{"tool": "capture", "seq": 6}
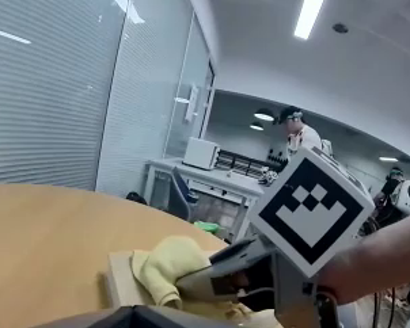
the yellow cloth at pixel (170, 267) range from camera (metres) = 0.215
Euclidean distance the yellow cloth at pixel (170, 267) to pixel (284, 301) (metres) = 0.130
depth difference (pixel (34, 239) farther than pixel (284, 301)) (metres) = 0.124
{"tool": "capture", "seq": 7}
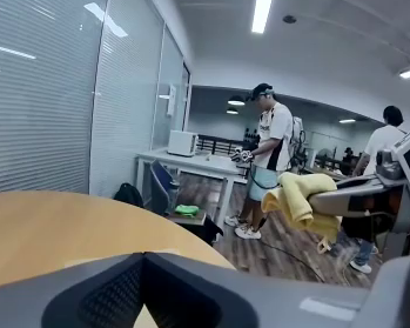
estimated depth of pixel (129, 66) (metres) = 1.316
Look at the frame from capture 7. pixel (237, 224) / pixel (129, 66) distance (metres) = 2.122
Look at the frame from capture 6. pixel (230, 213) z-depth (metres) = 3.570
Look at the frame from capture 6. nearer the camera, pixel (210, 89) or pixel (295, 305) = pixel (295, 305)
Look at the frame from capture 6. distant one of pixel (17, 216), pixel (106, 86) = pixel (106, 86)
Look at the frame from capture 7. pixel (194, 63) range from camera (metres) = 3.861
